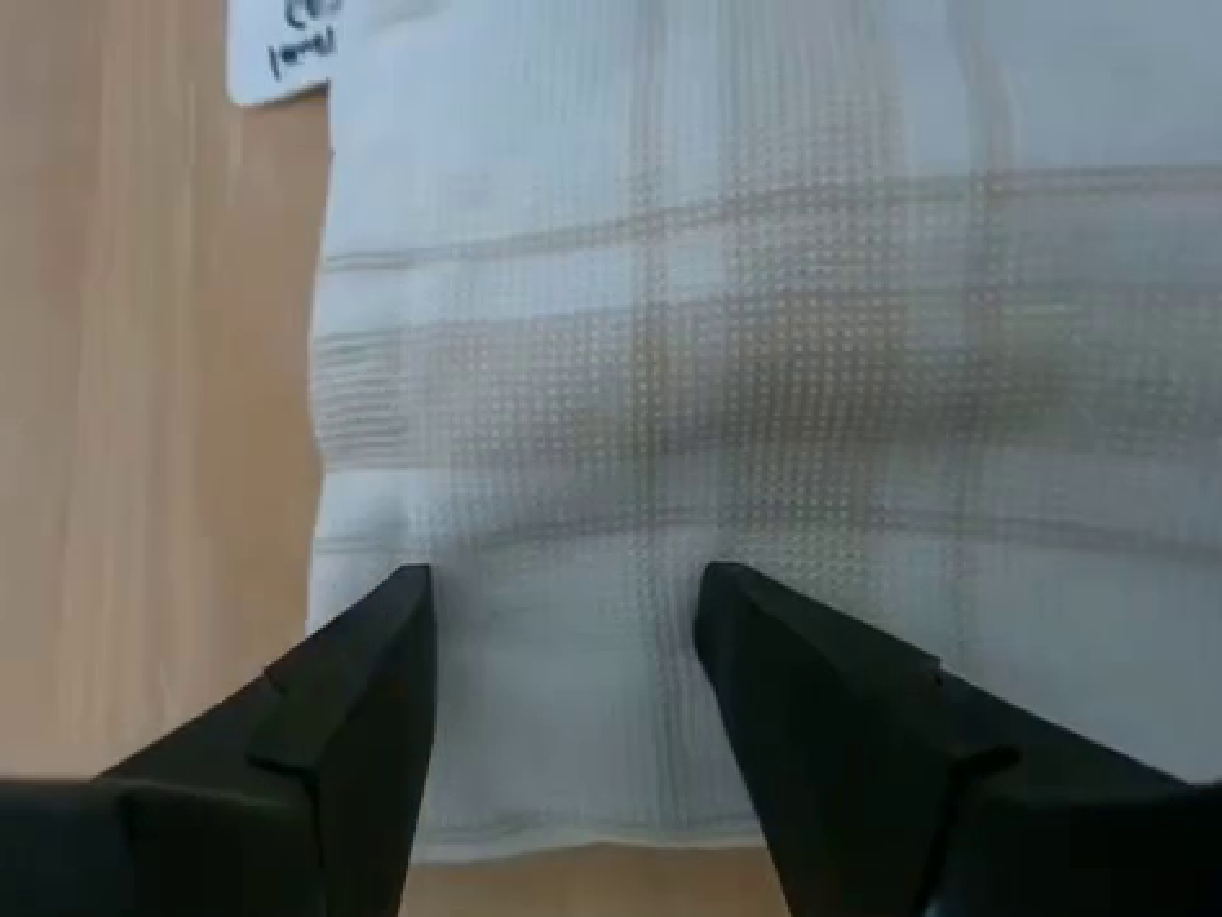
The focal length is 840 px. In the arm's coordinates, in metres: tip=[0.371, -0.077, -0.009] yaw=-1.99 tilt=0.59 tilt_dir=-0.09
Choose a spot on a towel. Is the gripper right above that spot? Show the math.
Towel: at (815, 298)
Going straight down, the gripper lands at: (576, 622)
Error right in the image ~ 0.031 m
Error up in the image ~ 0.038 m
Image right, in the arm's axes = (cos(yaw), sin(yaw)) = (cos(-1.99), sin(-1.99)) = (-0.407, -0.913)
Image up, in the arm's axes = (-sin(yaw), cos(yaw)) = (0.913, -0.407)
Move = error right * image right + error up * image up = 0.031 * (-0.407, -0.913) + 0.038 * (0.913, -0.407) = (0.022, -0.044) m
Goal = tip + move = (0.371, -0.077) + (0.022, -0.044) = (0.393, -0.121) m
Distance to move = sqrt(0.022**2 + (-0.044)**2) = 0.049 m
Lined up (within 0.02 m)? 0.049 >= 0.02, so no
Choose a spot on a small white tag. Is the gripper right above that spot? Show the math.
Small white tag: at (269, 55)
Going straight down, the gripper lands at: (576, 622)
Error right in the image ~ -0.047 m
Error up in the image ~ 0.090 m
Image right, in the arm's axes = (cos(yaw), sin(yaw)) = (cos(-1.99), sin(-1.99)) = (-0.407, -0.913)
Image up, in the arm's axes = (-sin(yaw), cos(yaw)) = (0.913, -0.407)
Move = error right * image right + error up * image up = -0.047 * (-0.407, -0.913) + 0.090 * (0.913, -0.407) = (0.101, 0.006) m
Goal = tip + move = (0.371, -0.077) + (0.101, 0.006) = (0.472, -0.071) m
Distance to move = sqrt(0.101**2 + 0.006**2) = 0.101 m
Lined up (within 0.02 m)? 0.101 >= 0.02, so no
